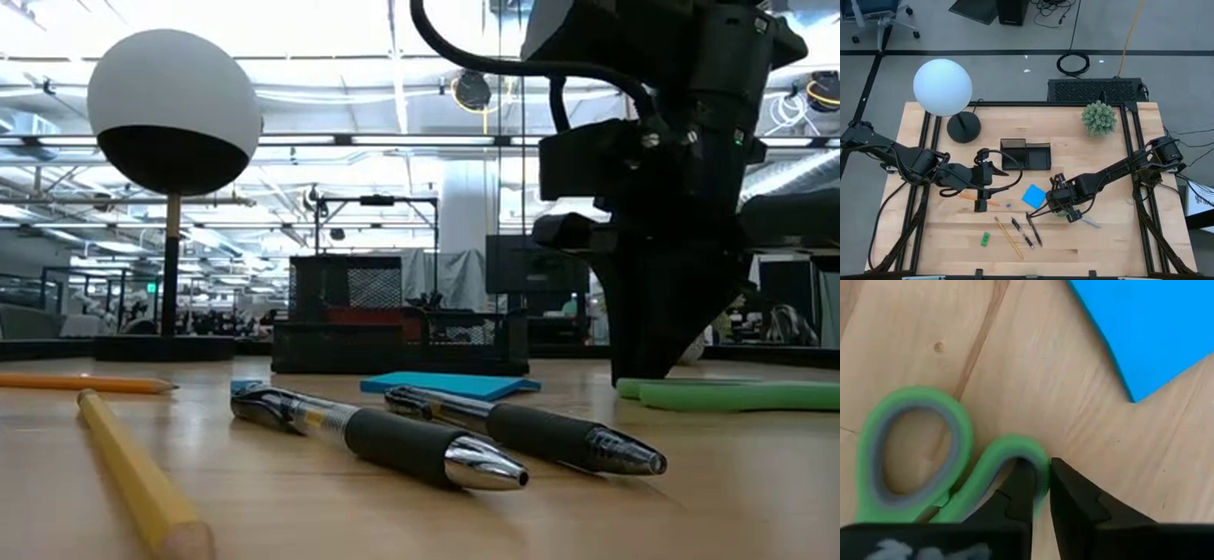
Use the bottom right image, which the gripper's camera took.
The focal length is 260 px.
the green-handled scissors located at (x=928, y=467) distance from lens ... 10.1 cm
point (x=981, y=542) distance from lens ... 3.4 cm
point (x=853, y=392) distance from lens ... 9.3 cm
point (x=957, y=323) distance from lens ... 9.8 cm
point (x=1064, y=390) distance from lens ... 10.9 cm
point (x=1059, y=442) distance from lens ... 11.1 cm
